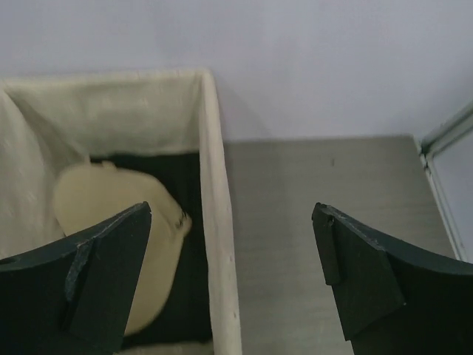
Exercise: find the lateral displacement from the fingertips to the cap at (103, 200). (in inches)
Left: 6.2 inches
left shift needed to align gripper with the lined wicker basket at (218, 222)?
Yes
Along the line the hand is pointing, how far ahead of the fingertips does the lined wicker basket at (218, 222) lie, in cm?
6.4 centimetres
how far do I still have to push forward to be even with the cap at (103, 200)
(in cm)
11.8 centimetres
